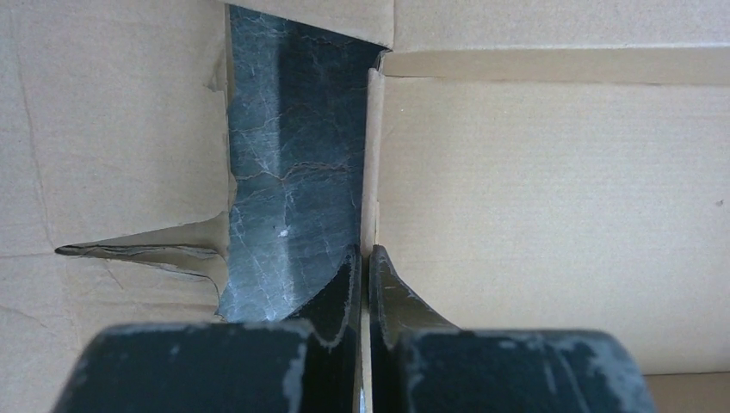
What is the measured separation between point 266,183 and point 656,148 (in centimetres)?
20.2

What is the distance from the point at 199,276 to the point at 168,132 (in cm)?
5.2

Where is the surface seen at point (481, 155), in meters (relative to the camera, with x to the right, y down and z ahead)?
(0.056, -0.027, 0.189)

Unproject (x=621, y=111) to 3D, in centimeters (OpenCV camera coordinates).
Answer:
(12.8, -4.9, 18.9)

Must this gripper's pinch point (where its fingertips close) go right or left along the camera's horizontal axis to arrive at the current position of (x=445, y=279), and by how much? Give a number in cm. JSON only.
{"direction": "right", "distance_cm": 4.3}

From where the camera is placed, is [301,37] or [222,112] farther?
[301,37]

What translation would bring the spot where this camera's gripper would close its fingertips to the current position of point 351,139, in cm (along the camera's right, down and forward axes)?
(-0.7, -5.0, 2.5)

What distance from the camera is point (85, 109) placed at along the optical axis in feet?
0.38

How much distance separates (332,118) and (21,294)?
131 mm

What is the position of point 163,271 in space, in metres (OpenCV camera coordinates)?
(-0.074, 0.023, 0.133)

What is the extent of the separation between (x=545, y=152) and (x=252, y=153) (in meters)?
0.14

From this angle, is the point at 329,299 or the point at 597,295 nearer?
the point at 329,299

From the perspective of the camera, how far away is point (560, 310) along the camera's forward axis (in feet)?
0.73

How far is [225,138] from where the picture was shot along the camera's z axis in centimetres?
12.8

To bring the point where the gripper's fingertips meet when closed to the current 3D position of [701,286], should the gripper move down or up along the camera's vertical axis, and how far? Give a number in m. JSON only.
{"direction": "down", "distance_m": 0.029}

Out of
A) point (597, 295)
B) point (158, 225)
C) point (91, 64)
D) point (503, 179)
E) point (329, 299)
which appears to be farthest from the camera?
point (597, 295)

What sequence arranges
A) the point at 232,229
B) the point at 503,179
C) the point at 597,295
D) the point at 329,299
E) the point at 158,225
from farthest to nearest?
the point at 597,295, the point at 503,179, the point at 232,229, the point at 158,225, the point at 329,299

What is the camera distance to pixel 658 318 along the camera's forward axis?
229 mm

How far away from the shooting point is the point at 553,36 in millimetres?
111

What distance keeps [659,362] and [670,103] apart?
16.6cm

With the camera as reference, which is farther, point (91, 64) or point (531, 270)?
point (531, 270)

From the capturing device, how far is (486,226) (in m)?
0.20

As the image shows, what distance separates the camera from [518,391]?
30 millimetres

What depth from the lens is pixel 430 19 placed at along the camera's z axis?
108mm

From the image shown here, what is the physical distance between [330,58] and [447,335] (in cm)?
14.9

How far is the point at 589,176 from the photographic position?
19.9 centimetres

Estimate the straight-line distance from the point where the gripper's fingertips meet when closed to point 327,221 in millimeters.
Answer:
38
